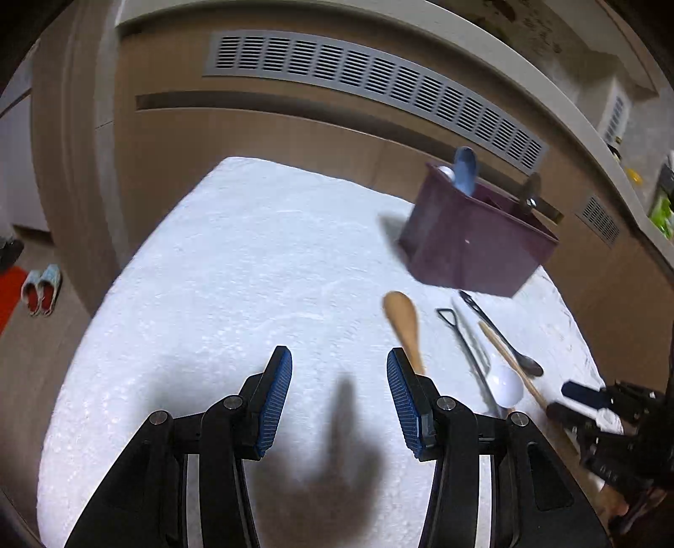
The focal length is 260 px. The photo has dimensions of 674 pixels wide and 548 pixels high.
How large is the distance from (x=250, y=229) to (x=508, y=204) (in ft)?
1.03

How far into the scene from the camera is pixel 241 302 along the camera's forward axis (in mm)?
183

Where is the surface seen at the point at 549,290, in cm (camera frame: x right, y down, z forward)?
(34.9, 0.8, 32.3)

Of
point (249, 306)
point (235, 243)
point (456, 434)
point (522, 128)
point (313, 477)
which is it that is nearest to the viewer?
point (456, 434)

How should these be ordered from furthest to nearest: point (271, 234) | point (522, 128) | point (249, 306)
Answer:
point (522, 128) > point (271, 234) > point (249, 306)

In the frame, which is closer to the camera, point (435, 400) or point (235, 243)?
point (435, 400)

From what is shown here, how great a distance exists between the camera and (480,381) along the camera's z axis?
0.19 metres

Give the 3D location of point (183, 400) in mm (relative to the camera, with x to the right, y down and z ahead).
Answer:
(-90, 67, 121)

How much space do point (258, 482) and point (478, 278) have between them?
27.7cm

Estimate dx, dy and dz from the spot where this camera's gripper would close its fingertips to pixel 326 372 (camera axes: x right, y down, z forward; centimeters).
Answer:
(-0.7, 2.2, 3.3)

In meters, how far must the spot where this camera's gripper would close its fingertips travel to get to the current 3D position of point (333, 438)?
0.06

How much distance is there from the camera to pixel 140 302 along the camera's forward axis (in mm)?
154

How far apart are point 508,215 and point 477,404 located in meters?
0.17

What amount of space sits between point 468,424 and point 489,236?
0.21m

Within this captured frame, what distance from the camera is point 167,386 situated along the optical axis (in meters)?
0.12

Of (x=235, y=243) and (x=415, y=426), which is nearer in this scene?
(x=415, y=426)

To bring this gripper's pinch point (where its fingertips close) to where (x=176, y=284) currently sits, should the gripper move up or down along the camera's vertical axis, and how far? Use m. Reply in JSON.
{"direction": "up", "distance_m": 0.035}

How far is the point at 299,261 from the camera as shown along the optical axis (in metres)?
0.23

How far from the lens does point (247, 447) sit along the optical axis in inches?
2.43

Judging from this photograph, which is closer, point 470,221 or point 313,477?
point 313,477

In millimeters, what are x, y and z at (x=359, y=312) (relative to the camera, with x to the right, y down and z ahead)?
(17, 22, 208)

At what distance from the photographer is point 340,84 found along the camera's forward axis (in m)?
0.28

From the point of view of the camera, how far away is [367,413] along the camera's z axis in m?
0.15

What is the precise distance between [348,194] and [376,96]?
0.16 metres

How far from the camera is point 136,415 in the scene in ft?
0.34

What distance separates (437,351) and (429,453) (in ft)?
0.48

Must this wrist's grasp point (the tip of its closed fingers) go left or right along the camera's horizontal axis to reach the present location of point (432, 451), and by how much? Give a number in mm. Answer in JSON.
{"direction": "right", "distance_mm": 29}
